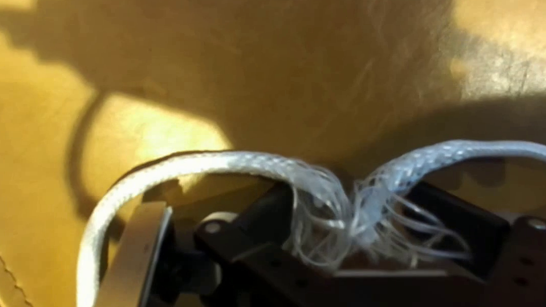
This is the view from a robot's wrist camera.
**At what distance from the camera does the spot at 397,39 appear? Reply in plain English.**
About 5.5 in from the camera.

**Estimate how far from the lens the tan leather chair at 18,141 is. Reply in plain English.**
5.2 in.

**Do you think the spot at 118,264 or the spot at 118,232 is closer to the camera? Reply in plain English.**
That would be the spot at 118,264.

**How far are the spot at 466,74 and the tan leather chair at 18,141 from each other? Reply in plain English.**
approx 6.6 in

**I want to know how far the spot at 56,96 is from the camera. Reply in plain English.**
The spot at 56,96 sits about 5.1 in away.

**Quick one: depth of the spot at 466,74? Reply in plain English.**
Roughly 5.8 in from the viewpoint.

